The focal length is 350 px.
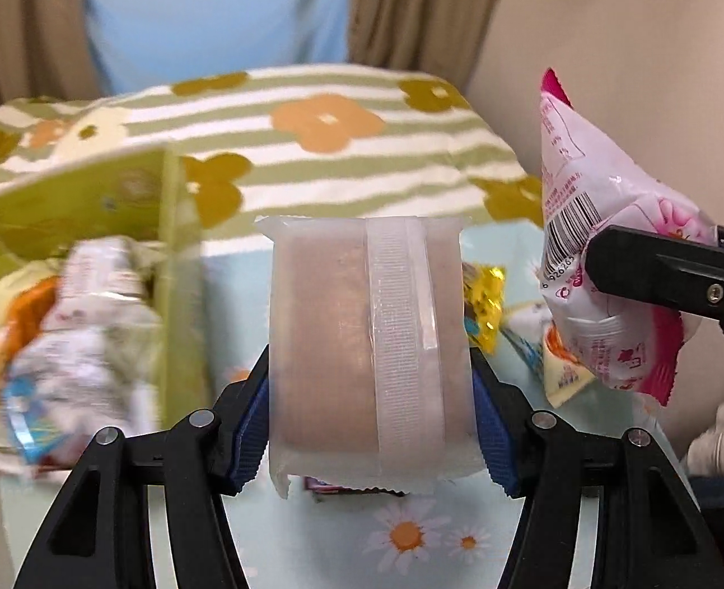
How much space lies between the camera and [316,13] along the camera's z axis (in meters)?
1.01

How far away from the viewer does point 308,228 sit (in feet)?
0.36

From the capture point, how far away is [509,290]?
0.35m

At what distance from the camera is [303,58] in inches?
46.17

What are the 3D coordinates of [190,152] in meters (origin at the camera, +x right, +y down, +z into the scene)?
(-0.417, -0.332, 0.706)

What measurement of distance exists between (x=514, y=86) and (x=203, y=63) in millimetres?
1191

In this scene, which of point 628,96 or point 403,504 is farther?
point 628,96

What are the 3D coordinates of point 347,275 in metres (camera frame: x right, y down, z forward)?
(-0.004, -0.006, 0.101)

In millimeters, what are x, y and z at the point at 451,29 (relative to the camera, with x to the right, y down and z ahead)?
(330, -989, 987)

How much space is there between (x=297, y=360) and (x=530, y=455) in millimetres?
65

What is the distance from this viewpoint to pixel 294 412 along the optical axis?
3.59 inches

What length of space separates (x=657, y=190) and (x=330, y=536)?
27.7 centimetres

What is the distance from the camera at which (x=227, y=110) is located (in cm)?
80.1

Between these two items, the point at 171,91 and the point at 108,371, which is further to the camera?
the point at 171,91

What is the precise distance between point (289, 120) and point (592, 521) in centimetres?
96.9

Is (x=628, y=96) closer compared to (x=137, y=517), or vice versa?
(x=137, y=517)

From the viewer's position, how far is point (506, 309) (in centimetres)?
32.0

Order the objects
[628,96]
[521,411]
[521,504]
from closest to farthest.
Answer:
[521,411] < [521,504] < [628,96]

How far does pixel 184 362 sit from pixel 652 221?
23.6cm

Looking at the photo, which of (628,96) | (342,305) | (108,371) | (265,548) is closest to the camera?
(342,305)

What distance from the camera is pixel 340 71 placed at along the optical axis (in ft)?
3.17

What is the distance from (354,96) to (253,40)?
23.88 inches

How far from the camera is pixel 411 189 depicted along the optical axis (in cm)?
69.1
